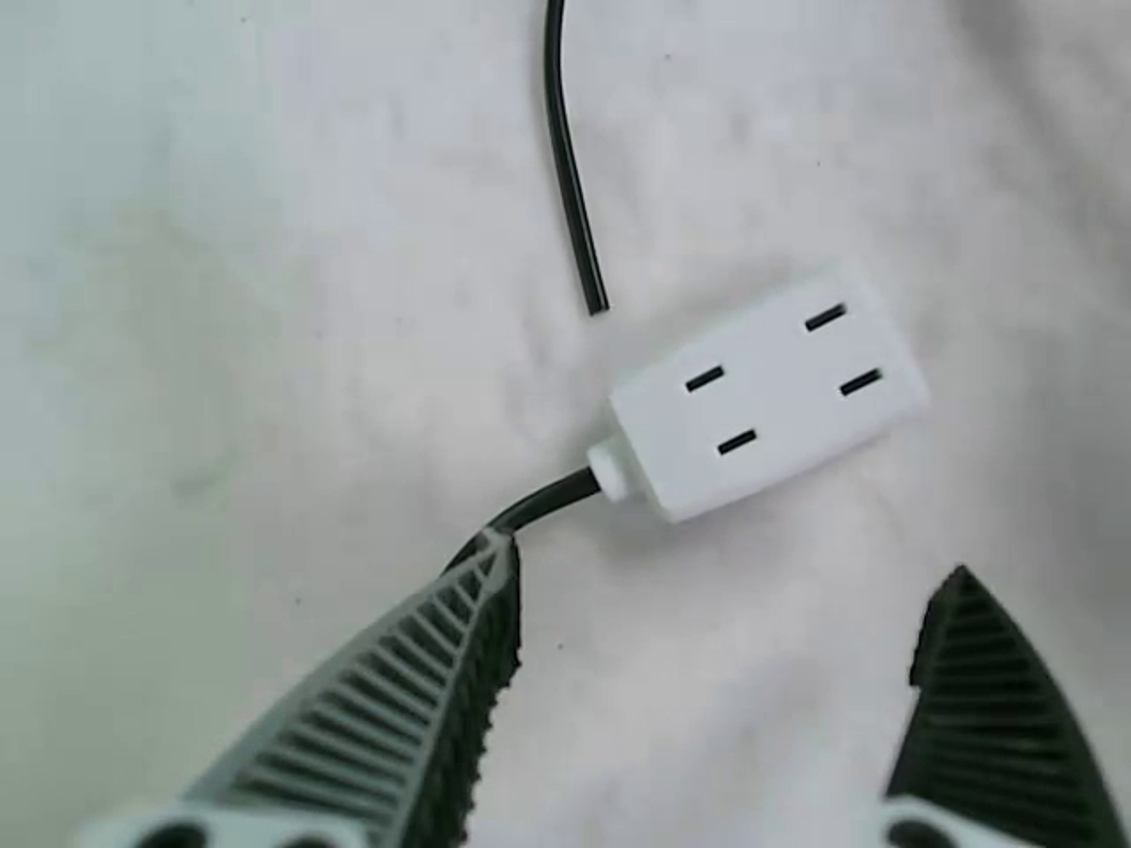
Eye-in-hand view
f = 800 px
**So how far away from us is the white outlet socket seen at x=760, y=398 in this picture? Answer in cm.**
Approx. 12.8 centimetres

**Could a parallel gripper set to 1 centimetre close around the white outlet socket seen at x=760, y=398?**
No

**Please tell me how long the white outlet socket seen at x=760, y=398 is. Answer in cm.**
Approx. 5.6 centimetres

